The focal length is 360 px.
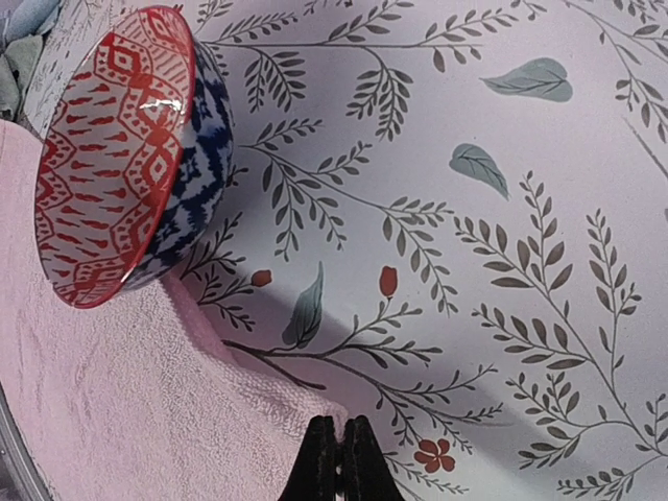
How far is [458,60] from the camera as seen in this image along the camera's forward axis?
4.40 inches

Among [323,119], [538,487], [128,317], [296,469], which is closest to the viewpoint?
[296,469]

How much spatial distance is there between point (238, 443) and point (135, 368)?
0.247ft

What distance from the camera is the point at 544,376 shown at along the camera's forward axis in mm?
94

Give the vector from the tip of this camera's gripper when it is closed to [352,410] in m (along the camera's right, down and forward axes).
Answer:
(0.005, 0.005, 0.024)

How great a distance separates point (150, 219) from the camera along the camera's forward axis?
0.150 metres

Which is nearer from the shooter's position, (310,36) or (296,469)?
(296,469)

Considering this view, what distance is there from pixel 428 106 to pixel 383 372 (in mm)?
93

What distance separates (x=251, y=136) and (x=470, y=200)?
0.093 meters

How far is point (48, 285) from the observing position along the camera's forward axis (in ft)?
0.713

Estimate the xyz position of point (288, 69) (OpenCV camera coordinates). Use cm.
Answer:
(-2.0, -7.7, 14.0)

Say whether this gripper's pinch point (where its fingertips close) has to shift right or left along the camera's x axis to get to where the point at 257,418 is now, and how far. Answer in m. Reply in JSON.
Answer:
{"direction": "left", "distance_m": 0.033}

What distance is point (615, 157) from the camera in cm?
8.9

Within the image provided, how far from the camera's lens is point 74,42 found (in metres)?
0.258

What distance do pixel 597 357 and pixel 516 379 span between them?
2.8cm

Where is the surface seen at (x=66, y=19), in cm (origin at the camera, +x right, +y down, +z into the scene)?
(-33.8, -28.7, 29.1)

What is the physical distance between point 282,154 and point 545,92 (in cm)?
10.2

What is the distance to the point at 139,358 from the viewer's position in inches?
6.43

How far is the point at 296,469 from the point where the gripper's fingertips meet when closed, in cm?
2.9

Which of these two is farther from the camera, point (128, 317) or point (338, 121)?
point (128, 317)

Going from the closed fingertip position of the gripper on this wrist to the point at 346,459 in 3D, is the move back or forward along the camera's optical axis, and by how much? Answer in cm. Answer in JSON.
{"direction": "back", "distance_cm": 1.9}

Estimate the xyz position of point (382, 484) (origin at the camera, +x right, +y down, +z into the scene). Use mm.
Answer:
(9, 47, 60)

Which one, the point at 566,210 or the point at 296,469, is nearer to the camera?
the point at 296,469

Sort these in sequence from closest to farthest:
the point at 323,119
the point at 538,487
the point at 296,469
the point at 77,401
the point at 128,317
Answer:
the point at 296,469, the point at 538,487, the point at 323,119, the point at 128,317, the point at 77,401

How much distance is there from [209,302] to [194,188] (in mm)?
67

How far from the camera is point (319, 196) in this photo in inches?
5.08

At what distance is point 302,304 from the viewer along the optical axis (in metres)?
0.129
